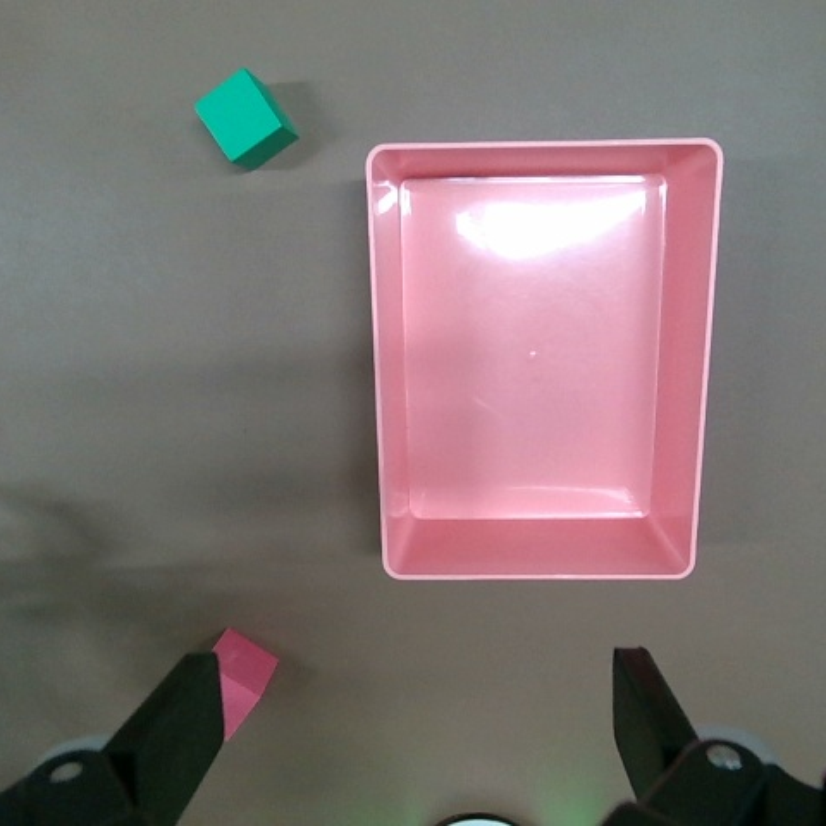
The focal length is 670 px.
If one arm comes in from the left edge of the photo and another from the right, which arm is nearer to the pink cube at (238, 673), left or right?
left

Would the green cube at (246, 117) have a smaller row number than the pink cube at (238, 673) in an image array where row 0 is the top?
yes

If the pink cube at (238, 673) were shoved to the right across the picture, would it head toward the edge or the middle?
the middle

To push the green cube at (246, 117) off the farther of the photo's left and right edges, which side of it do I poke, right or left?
left

